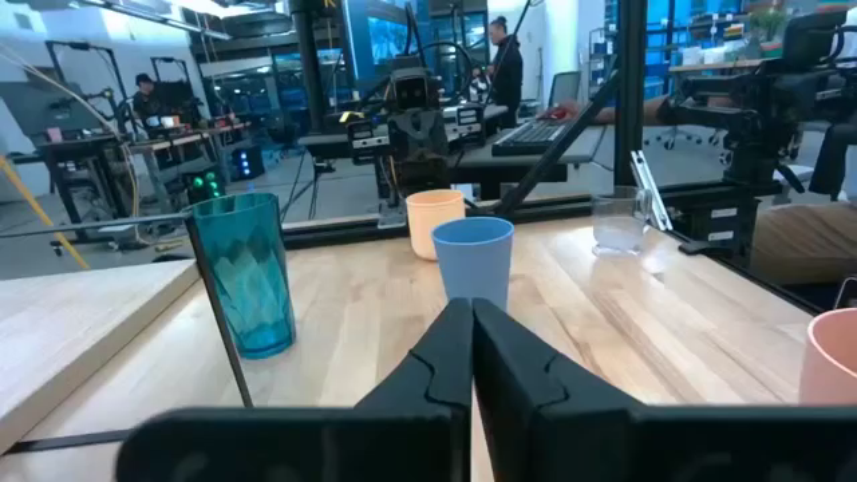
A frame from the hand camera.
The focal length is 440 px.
Suppose someone rolled the smooth blue cup seen at x=477, y=275 directly at the shared teal tumbler seen at x=239, y=248. Would it head toward the left or right of the photo?
left

To close the gap between the shared teal tumbler seen at x=239, y=248 and the smooth blue cup seen at x=477, y=275 by moving only the shared teal tumbler seen at x=239, y=248, which way should the arm slide it in the image, right or left?
right

